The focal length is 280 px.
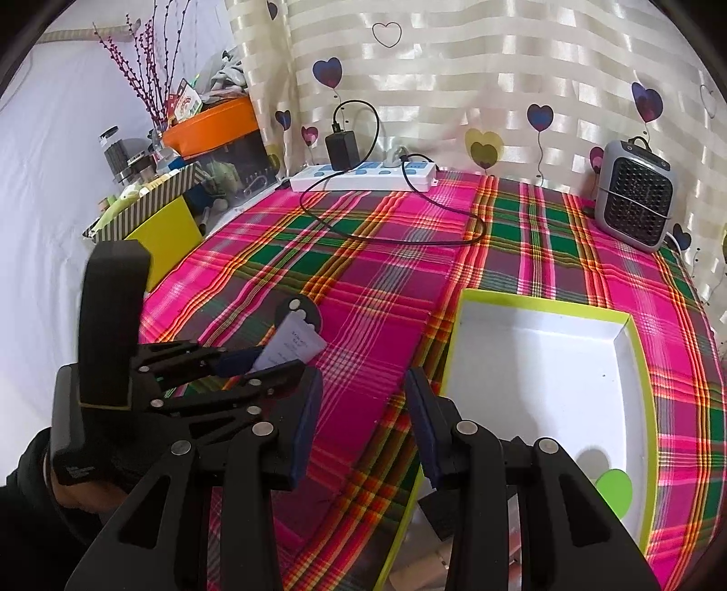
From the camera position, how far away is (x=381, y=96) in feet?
1.249

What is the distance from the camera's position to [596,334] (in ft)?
0.541

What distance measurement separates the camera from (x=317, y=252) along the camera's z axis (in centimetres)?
31.8

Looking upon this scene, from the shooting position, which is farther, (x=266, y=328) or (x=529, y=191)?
(x=529, y=191)

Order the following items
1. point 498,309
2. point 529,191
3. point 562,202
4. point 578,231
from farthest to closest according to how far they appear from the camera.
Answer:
1. point 529,191
2. point 562,202
3. point 578,231
4. point 498,309

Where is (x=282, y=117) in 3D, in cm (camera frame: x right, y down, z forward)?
(-15.4, -36.4, 44.0)

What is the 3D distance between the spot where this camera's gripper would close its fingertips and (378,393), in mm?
62

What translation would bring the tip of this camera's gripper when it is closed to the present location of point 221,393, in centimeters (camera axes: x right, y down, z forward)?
(-7.8, 1.2, 0.6)

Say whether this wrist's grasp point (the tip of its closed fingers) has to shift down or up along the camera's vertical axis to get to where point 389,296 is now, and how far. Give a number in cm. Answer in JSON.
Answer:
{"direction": "up", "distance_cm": 4.4}

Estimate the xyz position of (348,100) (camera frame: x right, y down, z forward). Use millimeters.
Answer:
(-23, -375, 412)

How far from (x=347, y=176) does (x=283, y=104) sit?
0.719 feet

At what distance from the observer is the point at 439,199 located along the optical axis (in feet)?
1.198

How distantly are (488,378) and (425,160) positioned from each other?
0.388 meters

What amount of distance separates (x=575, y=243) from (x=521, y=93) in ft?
0.759

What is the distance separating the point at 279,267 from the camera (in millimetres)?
311

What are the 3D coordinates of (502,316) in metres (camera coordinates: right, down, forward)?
(0.106, 0.008, 0.192)

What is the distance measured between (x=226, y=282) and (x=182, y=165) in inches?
14.30

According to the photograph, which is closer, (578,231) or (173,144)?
(578,231)

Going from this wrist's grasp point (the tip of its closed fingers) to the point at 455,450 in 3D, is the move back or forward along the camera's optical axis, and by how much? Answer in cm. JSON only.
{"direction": "back", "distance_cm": 5.8}

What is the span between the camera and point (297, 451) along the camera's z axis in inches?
2.88

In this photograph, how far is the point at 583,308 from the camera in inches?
6.27

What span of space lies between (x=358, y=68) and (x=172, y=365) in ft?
1.651

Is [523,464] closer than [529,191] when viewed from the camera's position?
Yes

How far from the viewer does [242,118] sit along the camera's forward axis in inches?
15.43

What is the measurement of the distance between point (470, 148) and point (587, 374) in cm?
38.6

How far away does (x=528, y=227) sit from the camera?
289 millimetres

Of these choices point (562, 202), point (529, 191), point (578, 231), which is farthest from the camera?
point (529, 191)
